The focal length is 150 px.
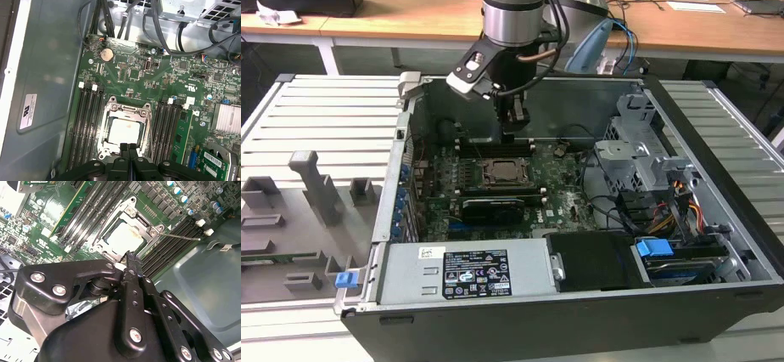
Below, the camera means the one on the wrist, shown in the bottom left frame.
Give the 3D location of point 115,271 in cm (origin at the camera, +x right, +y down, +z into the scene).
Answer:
(-0.3, 0.0, 11.8)

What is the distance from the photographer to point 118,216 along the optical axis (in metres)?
0.204

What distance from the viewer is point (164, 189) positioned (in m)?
0.190

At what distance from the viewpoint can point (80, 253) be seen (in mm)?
238

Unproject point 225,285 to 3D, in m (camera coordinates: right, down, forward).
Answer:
(0.117, 0.016, 0.164)

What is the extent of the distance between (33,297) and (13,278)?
23.4cm

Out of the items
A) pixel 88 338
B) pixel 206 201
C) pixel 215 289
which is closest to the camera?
pixel 88 338

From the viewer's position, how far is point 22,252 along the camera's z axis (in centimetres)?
23.7

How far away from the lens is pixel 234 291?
0.152m

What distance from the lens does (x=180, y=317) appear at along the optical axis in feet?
0.339

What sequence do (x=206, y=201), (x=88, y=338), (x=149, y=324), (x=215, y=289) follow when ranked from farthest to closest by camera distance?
(x=206, y=201)
(x=215, y=289)
(x=149, y=324)
(x=88, y=338)

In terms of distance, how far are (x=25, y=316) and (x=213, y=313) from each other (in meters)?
0.168

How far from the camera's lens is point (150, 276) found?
0.849ft

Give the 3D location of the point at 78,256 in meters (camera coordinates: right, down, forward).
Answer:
(-0.066, -0.023, 0.241)

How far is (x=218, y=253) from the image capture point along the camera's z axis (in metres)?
0.196

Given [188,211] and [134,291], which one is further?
[188,211]

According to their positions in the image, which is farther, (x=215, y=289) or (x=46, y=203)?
(x=46, y=203)

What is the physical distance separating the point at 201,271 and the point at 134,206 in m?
0.127

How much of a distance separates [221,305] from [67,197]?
223 millimetres

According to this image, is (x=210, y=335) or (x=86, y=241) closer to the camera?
(x=210, y=335)

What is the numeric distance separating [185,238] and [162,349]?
0.619 feet

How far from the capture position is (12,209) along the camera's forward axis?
0.195 metres
